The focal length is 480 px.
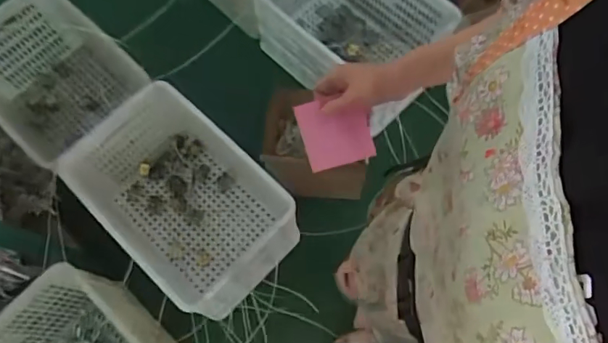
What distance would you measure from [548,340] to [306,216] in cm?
115.9

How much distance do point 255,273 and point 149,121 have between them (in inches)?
19.33

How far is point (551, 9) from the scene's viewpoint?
0.851 ft

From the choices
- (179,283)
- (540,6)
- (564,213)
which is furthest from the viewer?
(179,283)

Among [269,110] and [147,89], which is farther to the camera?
[269,110]

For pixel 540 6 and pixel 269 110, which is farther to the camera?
pixel 269 110

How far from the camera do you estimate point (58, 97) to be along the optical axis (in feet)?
4.722

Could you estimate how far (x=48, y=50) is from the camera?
141.0 centimetres

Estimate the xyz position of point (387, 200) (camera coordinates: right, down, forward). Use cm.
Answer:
(10.2, 3.5, 59.0)

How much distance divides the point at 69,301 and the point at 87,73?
668 millimetres

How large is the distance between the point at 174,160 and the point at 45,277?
0.464 meters

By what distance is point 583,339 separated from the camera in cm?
20.1

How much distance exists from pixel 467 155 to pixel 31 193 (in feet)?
4.073

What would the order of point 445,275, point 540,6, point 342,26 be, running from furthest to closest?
point 342,26 > point 445,275 > point 540,6

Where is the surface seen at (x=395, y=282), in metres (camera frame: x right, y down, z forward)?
(0.083, 0.101, 0.440)

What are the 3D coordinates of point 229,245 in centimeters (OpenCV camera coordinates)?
(-20.9, 20.7, 136.0)

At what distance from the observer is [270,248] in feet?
4.090

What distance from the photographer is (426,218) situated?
36.4cm

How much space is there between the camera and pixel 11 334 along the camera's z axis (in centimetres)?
109.5

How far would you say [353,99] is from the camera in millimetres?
600

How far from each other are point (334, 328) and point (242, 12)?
3.052 ft

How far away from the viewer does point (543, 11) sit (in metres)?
0.264

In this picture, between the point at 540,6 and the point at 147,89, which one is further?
the point at 147,89
